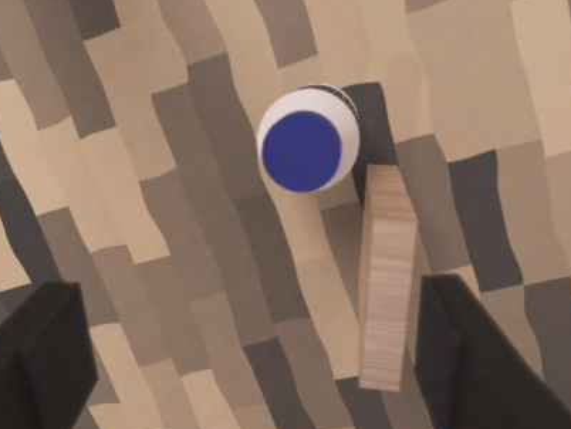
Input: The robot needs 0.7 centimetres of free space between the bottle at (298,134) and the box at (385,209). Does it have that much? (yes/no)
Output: Yes
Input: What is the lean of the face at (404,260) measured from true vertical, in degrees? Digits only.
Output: 89
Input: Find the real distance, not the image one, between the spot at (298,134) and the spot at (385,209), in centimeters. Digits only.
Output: 4.4
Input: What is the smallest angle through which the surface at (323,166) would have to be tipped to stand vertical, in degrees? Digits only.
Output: 90
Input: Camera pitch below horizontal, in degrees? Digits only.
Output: 71
